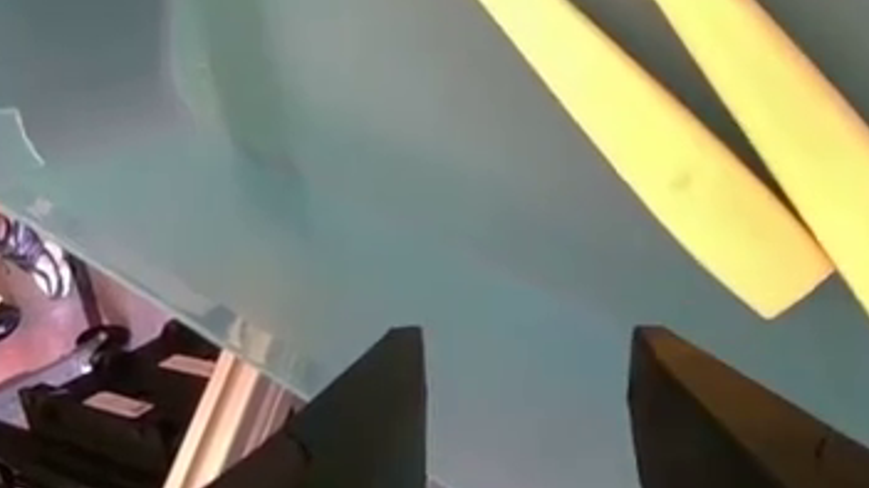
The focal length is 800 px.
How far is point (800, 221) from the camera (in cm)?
15.6
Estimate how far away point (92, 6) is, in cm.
21.3
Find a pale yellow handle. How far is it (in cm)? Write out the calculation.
Pixel: (724, 216)
Edge pixels: (589, 140), (650, 79)
Span in the image = √((650 − 589)² + (140 − 79)²) = 86 px
Physical span ≈ 1.9 cm
Depth = focal length × physical span ÷ span in the image = 800 × 1.9 ÷ 86 = 17.7 cm
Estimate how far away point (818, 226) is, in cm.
15.1
